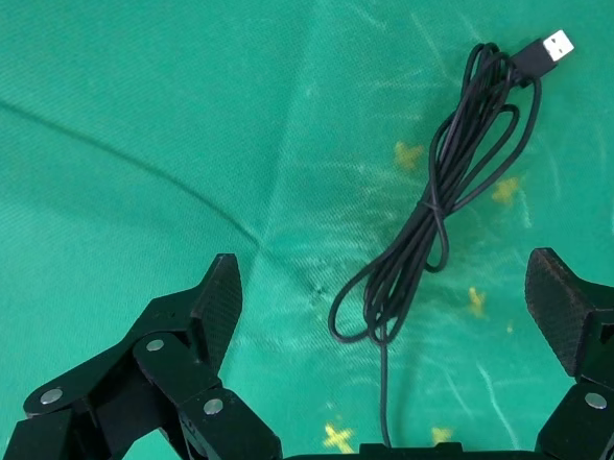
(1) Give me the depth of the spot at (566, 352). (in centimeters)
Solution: Approx. 11.6 centimeters
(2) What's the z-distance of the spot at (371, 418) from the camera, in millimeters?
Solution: Approx. 224 millimeters
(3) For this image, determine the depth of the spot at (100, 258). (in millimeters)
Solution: Approx. 191 millimeters
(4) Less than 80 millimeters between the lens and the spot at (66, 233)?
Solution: No
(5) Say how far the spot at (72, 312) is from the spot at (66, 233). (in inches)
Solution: Approx. 1.3 inches
